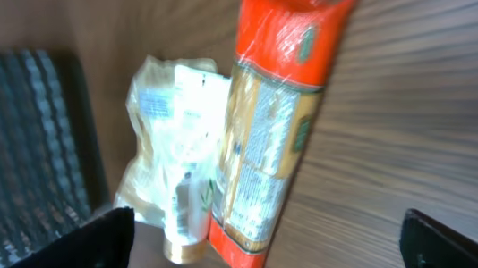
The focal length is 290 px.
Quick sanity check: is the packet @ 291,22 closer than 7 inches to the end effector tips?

yes

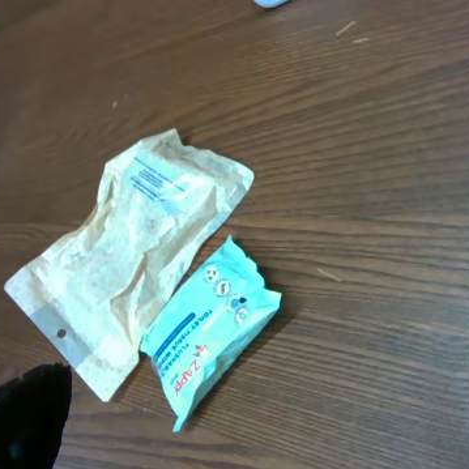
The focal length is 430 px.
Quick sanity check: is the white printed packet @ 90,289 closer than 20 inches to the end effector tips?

yes

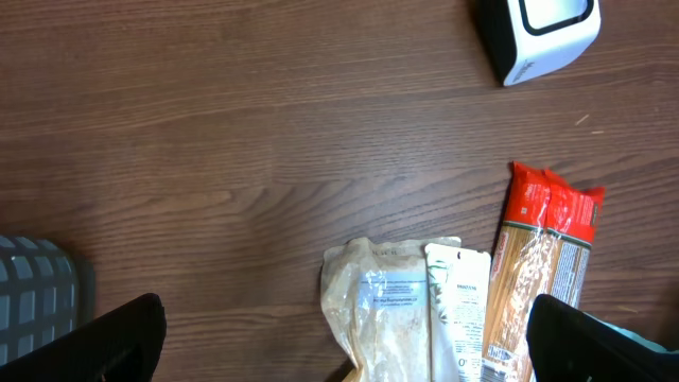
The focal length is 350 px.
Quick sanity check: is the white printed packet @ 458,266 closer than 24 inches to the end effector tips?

yes

